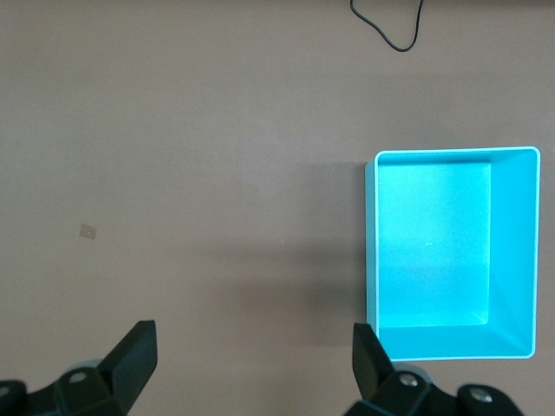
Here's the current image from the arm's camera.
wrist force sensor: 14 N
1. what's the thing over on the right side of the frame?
It's an empty bright blue rectangular plastic bin.
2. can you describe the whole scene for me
The camera looks down on a mostly bare greyish-beige surface with an open, empty blue bin on the right. Two black gripper fingers come in from the bottom edge, and a loop of thin dark cable shows at the top. There's also a small tan square mark on the left and a soft shadow beside the bin.
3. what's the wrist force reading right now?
The wrist force sensor reads 14 N.
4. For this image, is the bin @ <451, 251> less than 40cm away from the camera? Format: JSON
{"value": false}
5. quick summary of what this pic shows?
An empty blue bin sits on a plain greyish-beige surface, with black gripper fingers at the bottom edge and a dark cable at the top.
